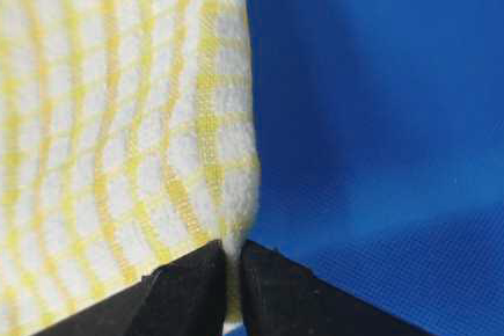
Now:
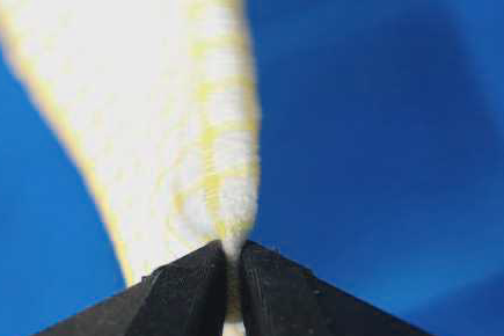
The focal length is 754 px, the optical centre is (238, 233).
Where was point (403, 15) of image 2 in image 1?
out of view
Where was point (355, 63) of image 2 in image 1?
out of view
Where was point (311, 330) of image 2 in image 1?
on the gripper
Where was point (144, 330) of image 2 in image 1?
on the gripper
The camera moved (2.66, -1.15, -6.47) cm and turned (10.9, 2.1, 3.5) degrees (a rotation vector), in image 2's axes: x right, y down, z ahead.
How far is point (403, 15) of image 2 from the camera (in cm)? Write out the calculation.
Same point in image 1: out of view, so can't triangulate
Estimated depth ≈ 31.3 cm
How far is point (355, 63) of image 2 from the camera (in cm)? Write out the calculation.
Same point in image 1: out of view, so can't triangulate
Estimated depth ≈ 31.0 cm
